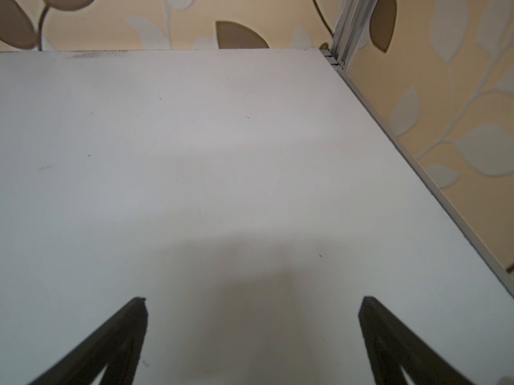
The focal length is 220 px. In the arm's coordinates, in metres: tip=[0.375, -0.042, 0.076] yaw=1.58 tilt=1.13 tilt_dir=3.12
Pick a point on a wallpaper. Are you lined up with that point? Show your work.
Wallpaper: pixel (451, 67)
Spot straight below the gripper: (241, 333)
Error right in the picture ≈ 0.239 m
Error up in the picture ≈ 0.252 m
Picture right, in the arm's axes = (cos(yaw), sin(yaw)) = (cos(1.58), sin(1.58)) = (-0.009, 1.000)
Picture up, in the arm's axes = (-sin(yaw), cos(yaw)) = (-1.000, -0.009)
Move = error right · picture right + error up · picture up = 0.239 · (-0.009, 1.000) + 0.252 · (-1.000, -0.009) = (-0.254, 0.237) m
Target = tip + move = (0.375, -0.042) + (-0.254, 0.237) = (0.121, 0.195) m
Length of the move = √((-0.254)² + 0.237²) = 0.347 m
Lined up (within 0.02 m)? 0.347 ≥ 0.02, so no
